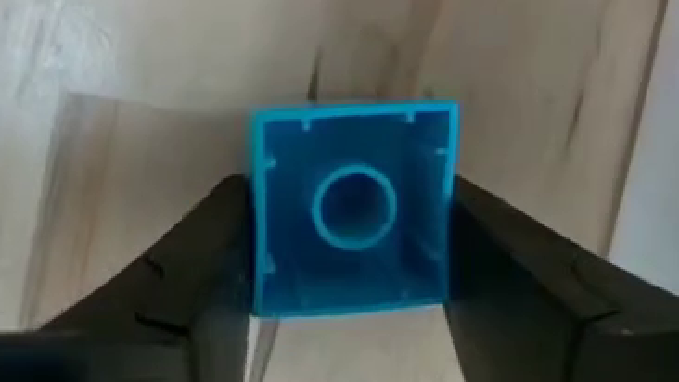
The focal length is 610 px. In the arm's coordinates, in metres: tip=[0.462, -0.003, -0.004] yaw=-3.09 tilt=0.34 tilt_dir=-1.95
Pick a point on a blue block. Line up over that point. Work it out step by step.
Blue block: pixel (353, 208)
Going straight down, the gripper lands at: (356, 211)
Error right in the picture: about -0.002 m
Error up in the picture: about 0.003 m
Picture right, in the arm's axes = (cos(yaw), sin(yaw)) = (cos(-3.09), sin(-3.09)) = (-0.999, -0.052)
Picture up, in the arm's axes = (-sin(yaw), cos(yaw)) = (0.052, -0.999)
Move = error right * picture right + error up * picture up = -0.002 * (-0.999, -0.052) + 0.003 * (0.052, -0.999) = (0.002, -0.003) m
Target = tip + move = (0.462, -0.003) + (0.002, -0.003) = (0.464, -0.006) m
Length of the move = sqrt(0.002^2 + (-0.003)^2) = 0.004 m
Lined up already (within 0.02 m)? 0.004 < 0.02, so yes
